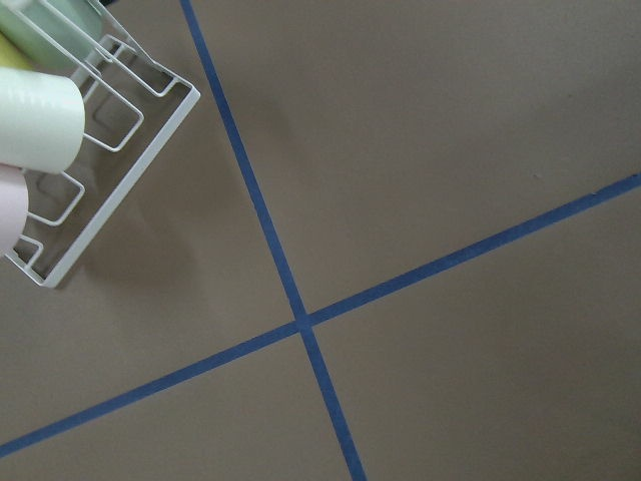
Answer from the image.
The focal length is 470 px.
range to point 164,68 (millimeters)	440
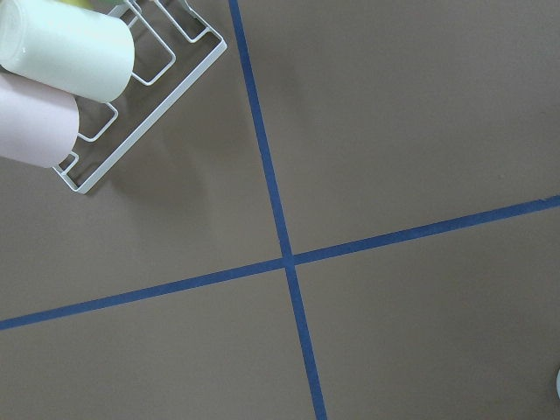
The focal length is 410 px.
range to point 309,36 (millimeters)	422
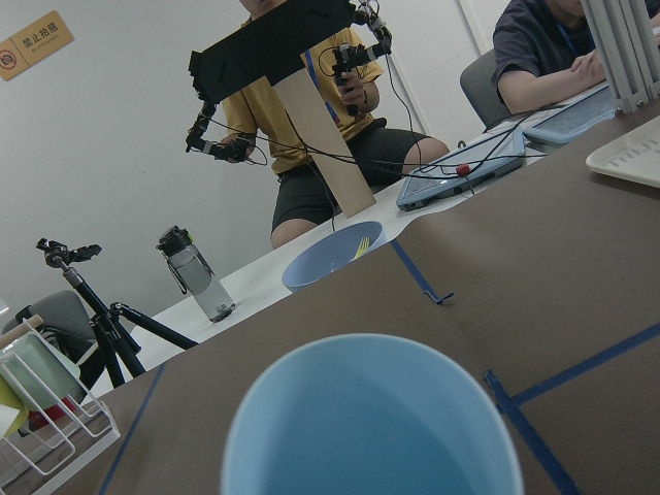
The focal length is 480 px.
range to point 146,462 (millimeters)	435
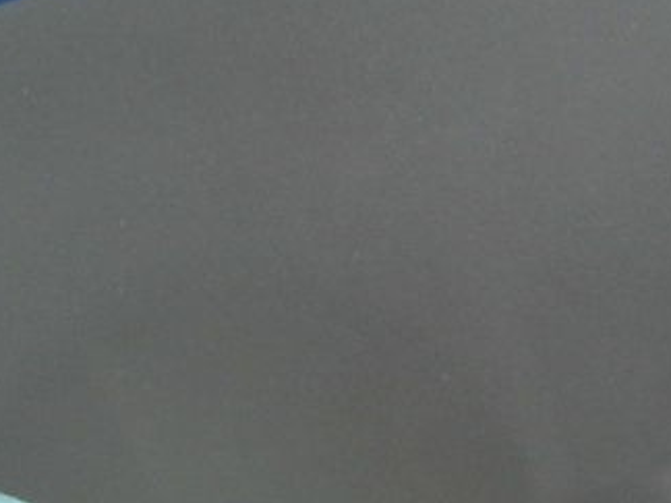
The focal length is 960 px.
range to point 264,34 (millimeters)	226
